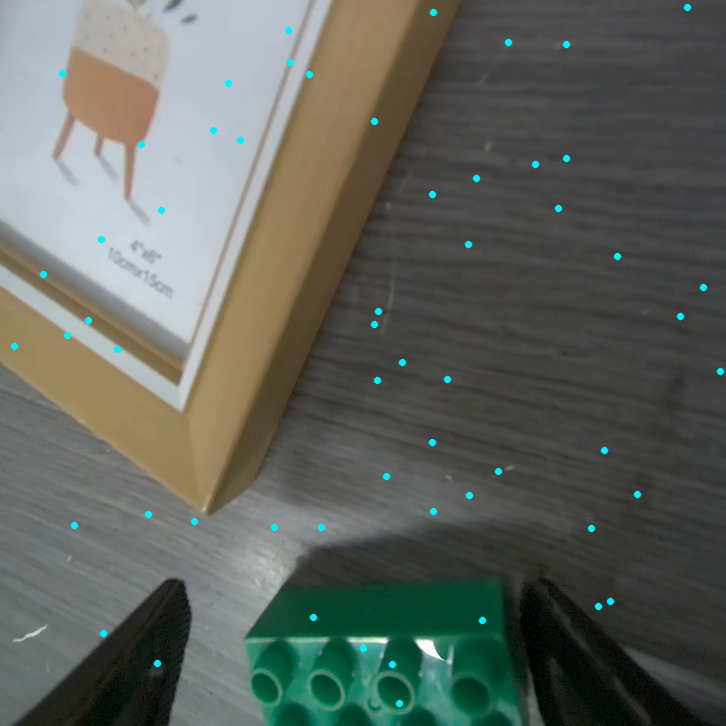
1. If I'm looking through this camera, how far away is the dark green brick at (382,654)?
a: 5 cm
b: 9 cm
b
